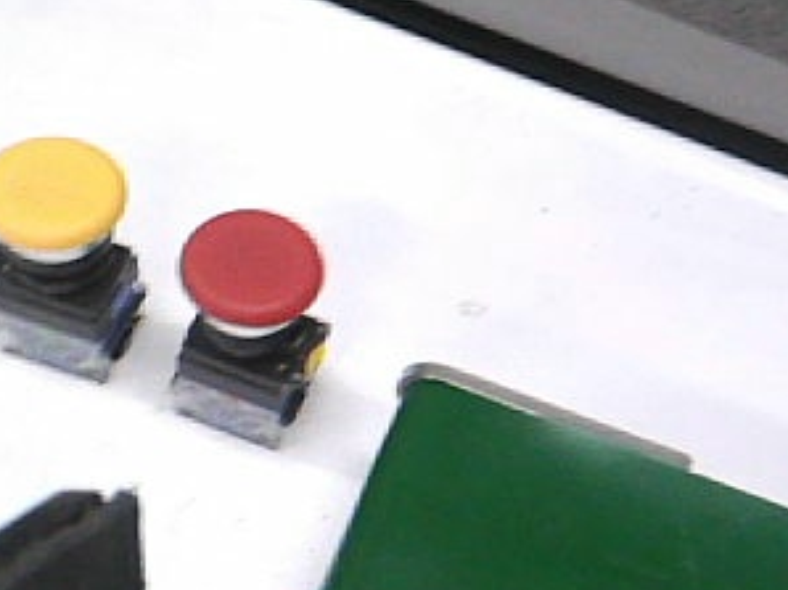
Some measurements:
Query: If the wrist camera were rolled a full turn about its viewing axis before the shot, which side of the yellow button @ [51, 194] would the red button @ [249, 263] appear on, left or right? Answer in JSON.
Result: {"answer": "right"}
Query: Mirror the photo across its vertical centre line. From the yellow button @ [51, 194], which way is the red button @ [249, 263] now, left or right? Answer in JSON.
Result: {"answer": "left"}
